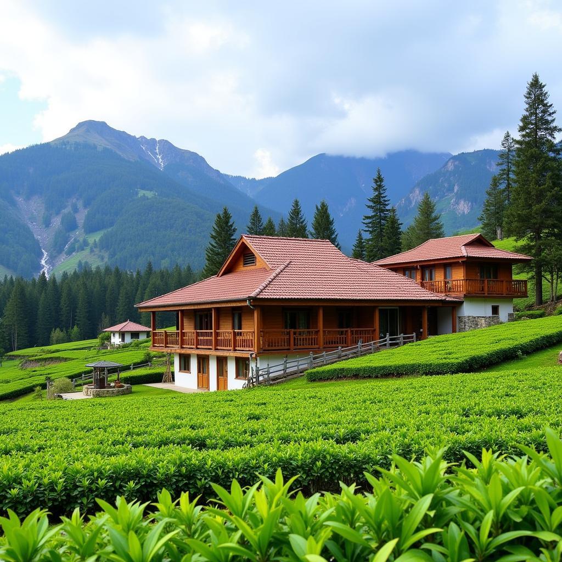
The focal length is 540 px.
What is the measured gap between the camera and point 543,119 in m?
43.9

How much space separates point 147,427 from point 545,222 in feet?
129

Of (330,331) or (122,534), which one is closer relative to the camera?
(122,534)

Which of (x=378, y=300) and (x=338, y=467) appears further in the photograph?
(x=378, y=300)

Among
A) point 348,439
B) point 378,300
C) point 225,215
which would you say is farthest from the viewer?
point 225,215

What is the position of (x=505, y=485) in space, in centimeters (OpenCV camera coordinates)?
(147, 134, 352)

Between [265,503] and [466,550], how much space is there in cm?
114

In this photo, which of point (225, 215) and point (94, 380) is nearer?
point (94, 380)

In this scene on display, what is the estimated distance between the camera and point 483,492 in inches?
129

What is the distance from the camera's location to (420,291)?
31828 millimetres

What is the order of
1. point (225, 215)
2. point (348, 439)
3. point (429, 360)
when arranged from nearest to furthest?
point (348, 439), point (429, 360), point (225, 215)

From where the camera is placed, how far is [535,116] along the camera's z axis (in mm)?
44031

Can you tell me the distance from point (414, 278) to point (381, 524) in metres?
40.3

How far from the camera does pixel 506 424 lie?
8.55 meters

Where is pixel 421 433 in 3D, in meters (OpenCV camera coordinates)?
(2.12, 2.29, 8.12)

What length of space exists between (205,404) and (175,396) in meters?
5.19

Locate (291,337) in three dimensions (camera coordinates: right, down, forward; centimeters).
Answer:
(54, 284, 2702)

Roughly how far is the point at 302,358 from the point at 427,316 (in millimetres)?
11747

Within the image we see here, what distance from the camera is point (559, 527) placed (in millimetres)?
3221

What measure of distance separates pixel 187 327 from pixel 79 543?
112ft

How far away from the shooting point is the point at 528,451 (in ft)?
12.3

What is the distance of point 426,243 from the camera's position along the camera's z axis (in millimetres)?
44094

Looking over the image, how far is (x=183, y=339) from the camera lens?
33.9 metres
